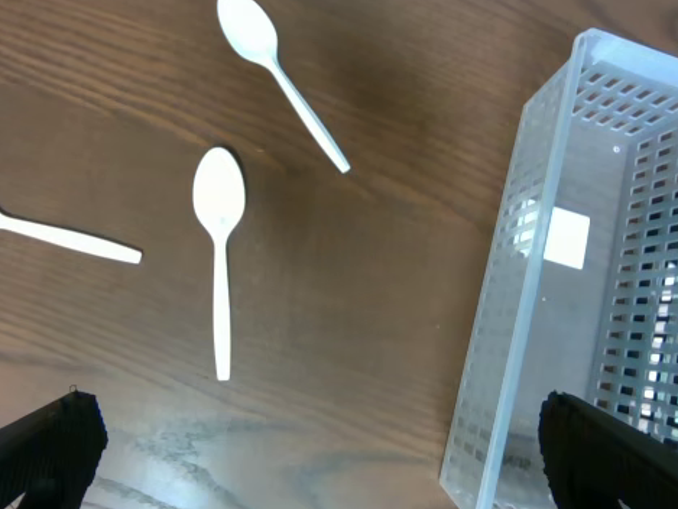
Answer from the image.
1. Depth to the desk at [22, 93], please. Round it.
34 centimeters
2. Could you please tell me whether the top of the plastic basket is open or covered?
The top of the basket is open.
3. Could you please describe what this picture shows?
Three white plastic utensils, at least two of them spoons, lie on a brown wood-grain surface beside a translucent perforated plastic basket, with two black gripper fingers at the lower edges.
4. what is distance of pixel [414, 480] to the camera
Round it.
35 centimeters
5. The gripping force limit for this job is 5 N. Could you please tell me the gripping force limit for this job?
The gripping force limit is 5 N.
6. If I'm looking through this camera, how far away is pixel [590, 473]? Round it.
8 centimeters
